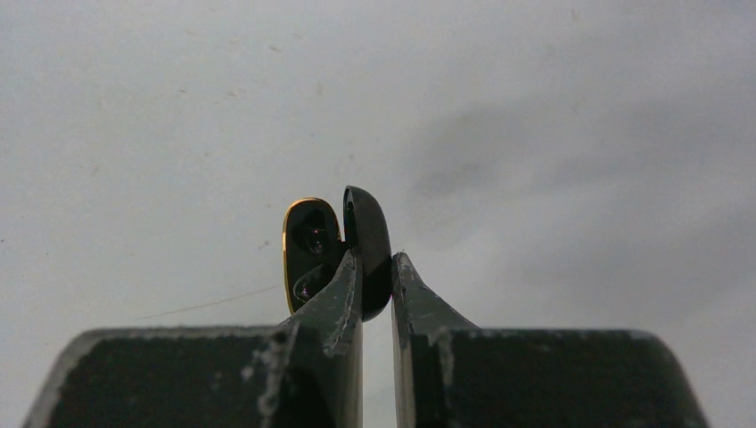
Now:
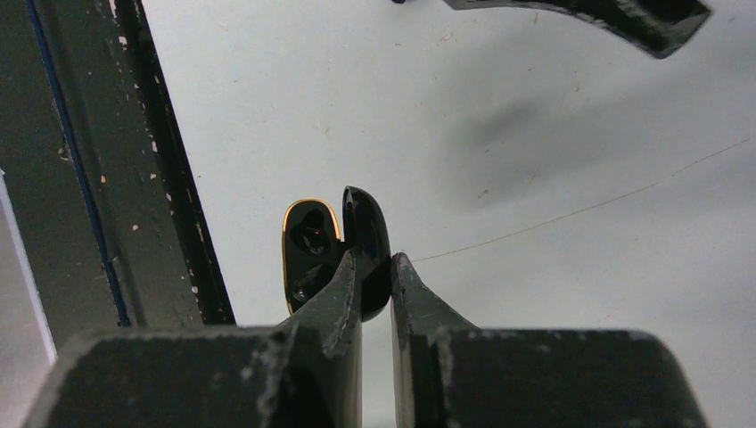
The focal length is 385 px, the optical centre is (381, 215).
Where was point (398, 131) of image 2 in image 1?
[179, 179]
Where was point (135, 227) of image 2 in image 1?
out of view
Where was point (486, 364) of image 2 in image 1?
on the gripper
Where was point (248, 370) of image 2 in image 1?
on the gripper
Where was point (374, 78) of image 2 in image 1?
[155, 122]
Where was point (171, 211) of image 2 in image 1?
out of view
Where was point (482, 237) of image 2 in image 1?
[262, 285]
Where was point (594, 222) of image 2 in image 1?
hidden
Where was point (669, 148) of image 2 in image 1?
[419, 214]
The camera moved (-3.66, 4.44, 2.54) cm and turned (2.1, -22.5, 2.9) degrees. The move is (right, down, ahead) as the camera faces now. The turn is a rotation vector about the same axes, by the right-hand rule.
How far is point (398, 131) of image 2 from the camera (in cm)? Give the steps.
Match in image 1: (179, 179)
Lens distortion: small
Corrected for the turn = (179, 179) rotated by (-2.1, 22.5, -2.9) degrees = (345, 202)
Parallax in y = 202 − 131 = 71 px
Pixels from centre = 202 − 215 = -13 px
Depth = (focal length × move down − pixels from centre × move ahead) / parallax = (385 × 4.44 − (-13) × 2.54) / 71 = (1709.4 − (-33.02)) / 71 = 1742.42 / 71 = 24.5 cm
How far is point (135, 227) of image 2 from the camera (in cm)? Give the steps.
Match in image 1: out of view, so can't triangulate
Depth ≈ 26.8 cm
